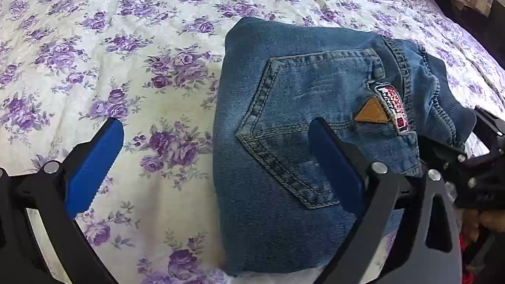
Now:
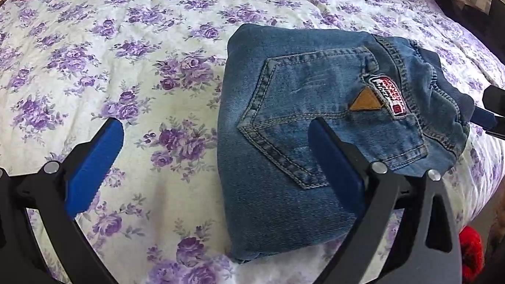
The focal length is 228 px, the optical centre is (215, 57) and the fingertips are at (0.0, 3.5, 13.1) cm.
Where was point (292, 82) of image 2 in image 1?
[296, 86]
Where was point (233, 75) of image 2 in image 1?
[232, 75]
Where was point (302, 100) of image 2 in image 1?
[306, 108]
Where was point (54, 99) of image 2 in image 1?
[41, 97]
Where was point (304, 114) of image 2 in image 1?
[309, 123]
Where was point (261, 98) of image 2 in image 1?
[263, 102]
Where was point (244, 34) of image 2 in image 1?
[244, 29]
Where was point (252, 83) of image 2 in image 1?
[253, 86]
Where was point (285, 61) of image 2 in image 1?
[289, 61]
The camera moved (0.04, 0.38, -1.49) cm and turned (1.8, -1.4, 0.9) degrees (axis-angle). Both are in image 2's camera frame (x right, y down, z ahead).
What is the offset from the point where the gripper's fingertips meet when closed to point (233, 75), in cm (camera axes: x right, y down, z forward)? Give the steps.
Match in image 1: (232, 75)
Lens distortion: small
Without the rotation = (232, 75) rotated by (-1.8, 1.4, -0.9) degrees = (238, 82)
Shift in y = 82 - 75 = 7 px, too small to triangulate
Depth by eye: about 17.0 cm
Right of the camera = (x - centre x) * depth / focal length = (233 - 215) * 17.0 / 228 = 1.3 cm
Down from the camera = (y - centre y) * depth / focal length = (75 - 57) * 17.0 / 228 = 1.3 cm
Offset = (right, down, depth) - fingertips = (1.3, 1.3, 17.0) - (0.0, 3.5, 13.1) = (1.3, -2.2, 3.9) cm
Between the fingers? no
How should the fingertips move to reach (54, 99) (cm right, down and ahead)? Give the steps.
Match in image 1: (41, 97)
Lens distortion: too large to triangulate
Depth by eye: about 19.2 cm
Right of the camera: about -16.8 cm
Down from the camera: about 4.4 cm
Offset = (right, down, depth) - fingertips = (-16.8, 4.4, 19.2) - (0.0, 3.5, 13.1) = (-16.8, 0.9, 6.1) cm
Between the fingers? no
